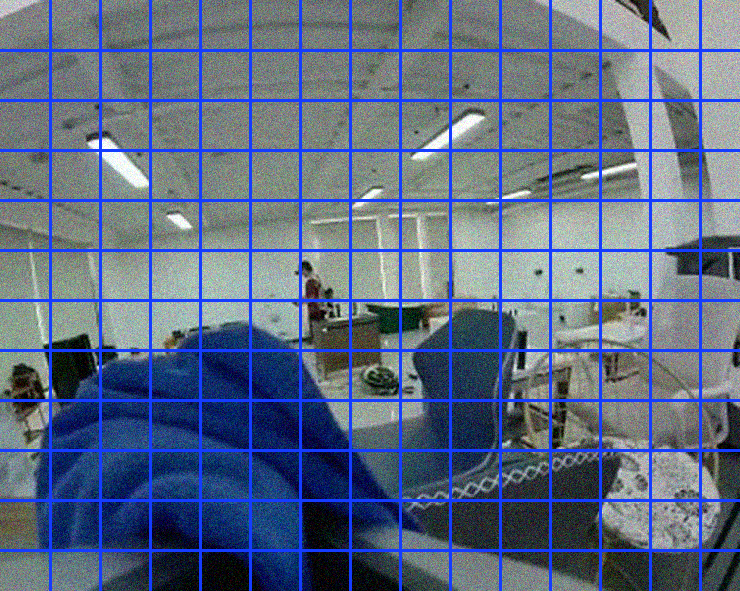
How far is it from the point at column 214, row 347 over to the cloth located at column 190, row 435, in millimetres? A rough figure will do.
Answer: 28 mm
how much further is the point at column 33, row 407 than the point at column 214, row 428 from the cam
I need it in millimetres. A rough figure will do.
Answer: 1981 mm
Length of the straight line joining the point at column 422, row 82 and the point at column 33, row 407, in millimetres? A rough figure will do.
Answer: 4911 mm
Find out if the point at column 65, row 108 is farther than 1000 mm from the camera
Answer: yep
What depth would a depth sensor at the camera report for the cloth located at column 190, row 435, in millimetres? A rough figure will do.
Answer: 76 mm
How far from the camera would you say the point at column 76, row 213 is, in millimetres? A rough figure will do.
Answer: 3720 mm
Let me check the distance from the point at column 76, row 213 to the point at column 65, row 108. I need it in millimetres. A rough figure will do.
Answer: 3033 mm
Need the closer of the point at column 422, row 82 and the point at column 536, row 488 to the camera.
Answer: the point at column 536, row 488
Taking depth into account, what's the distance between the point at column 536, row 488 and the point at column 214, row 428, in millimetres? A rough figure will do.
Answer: 240 mm
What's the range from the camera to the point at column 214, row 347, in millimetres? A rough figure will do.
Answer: 90 mm
